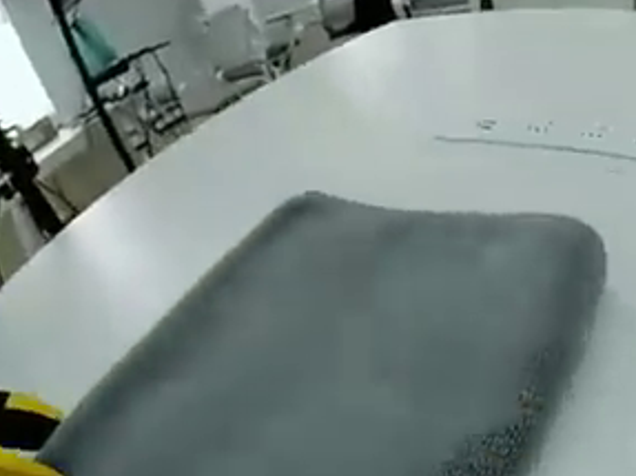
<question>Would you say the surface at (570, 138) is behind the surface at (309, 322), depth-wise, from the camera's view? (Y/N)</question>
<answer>Y.</answer>
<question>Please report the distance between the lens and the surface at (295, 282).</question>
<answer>Approximately 217 millimeters.</answer>
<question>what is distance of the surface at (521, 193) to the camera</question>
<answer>Approximately 253 millimeters.</answer>
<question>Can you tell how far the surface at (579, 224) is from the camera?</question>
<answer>Approximately 178 millimeters.</answer>
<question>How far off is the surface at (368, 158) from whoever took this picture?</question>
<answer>Approximately 362 millimeters.</answer>
